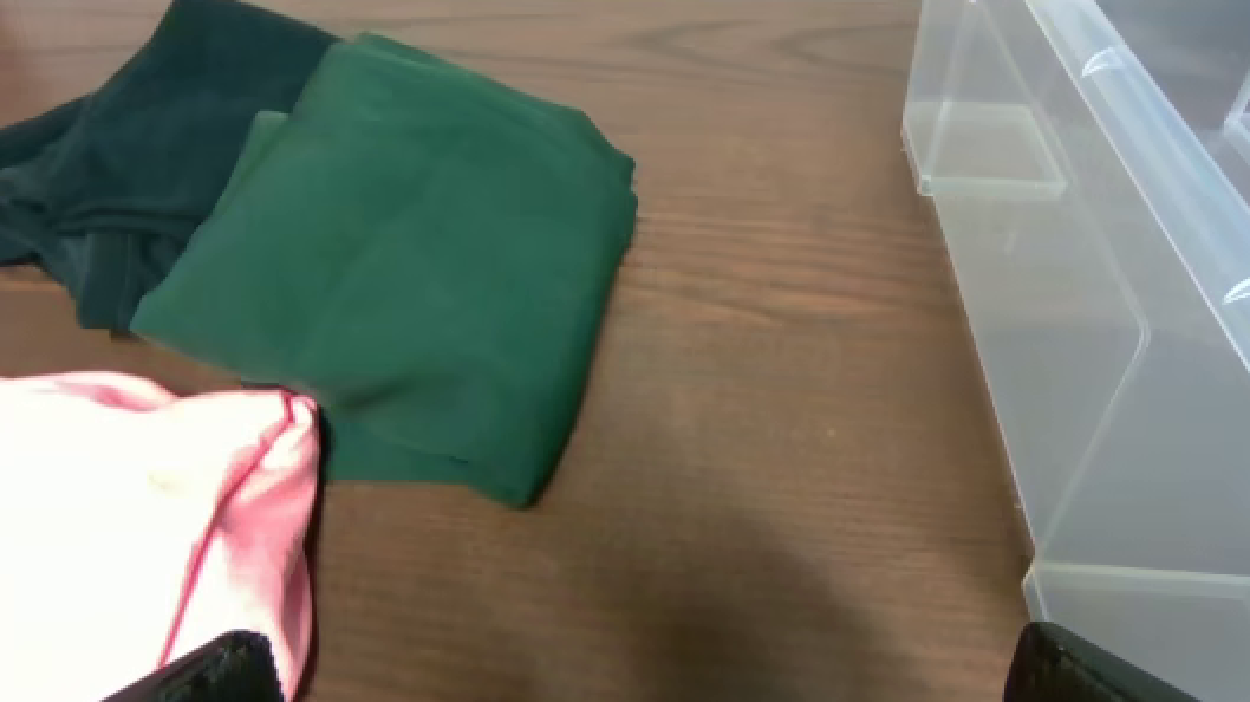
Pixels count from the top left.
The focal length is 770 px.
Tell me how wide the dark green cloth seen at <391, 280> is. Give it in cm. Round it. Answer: My estimate is 12 cm.
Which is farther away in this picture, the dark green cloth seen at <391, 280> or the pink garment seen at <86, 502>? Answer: The dark green cloth is farther.
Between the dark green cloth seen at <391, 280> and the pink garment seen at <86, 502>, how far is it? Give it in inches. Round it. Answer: I'd say 4 in.
